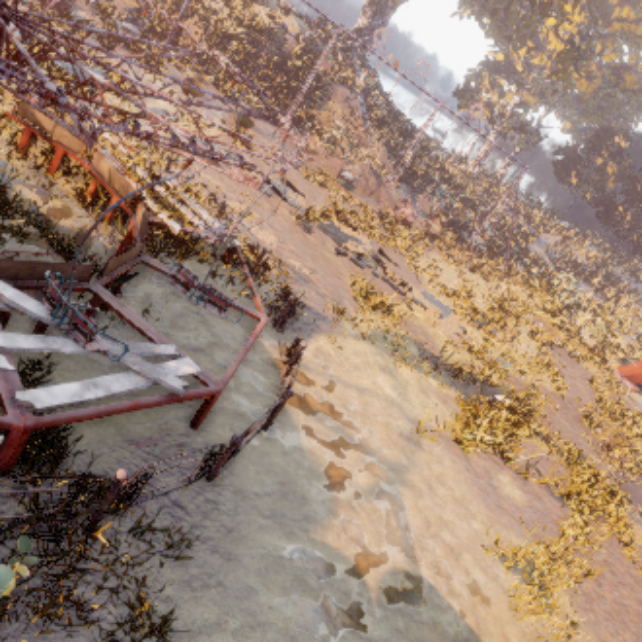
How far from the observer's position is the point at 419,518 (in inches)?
451

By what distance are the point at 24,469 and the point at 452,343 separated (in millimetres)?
15027

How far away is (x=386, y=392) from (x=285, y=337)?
277cm

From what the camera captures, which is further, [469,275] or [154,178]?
[469,275]

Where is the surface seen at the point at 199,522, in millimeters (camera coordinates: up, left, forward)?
(-2794, 1619, 8726)

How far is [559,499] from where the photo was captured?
15.5 m

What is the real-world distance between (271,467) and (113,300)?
3.71 meters

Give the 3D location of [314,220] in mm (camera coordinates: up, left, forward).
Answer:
(3797, 113, 24353)

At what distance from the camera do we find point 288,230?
2114 centimetres

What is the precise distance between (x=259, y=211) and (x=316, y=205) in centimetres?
636

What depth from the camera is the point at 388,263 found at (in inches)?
1004

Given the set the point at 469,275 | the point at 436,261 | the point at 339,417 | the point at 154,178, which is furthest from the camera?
the point at 469,275

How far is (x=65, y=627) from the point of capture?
6.51m

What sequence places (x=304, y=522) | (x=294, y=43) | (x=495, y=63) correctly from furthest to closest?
1. (x=495, y=63)
2. (x=294, y=43)
3. (x=304, y=522)

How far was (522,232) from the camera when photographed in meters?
53.3

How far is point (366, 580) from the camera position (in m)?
9.43

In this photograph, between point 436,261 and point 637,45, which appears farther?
point 637,45

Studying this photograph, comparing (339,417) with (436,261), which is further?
(436,261)

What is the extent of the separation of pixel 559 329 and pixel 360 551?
87.3 feet

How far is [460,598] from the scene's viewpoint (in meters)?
10.3

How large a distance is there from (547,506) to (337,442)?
626 cm

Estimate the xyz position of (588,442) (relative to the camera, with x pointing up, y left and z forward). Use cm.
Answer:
(-448, -984, 2158)

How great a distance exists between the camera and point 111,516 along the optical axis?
8077mm
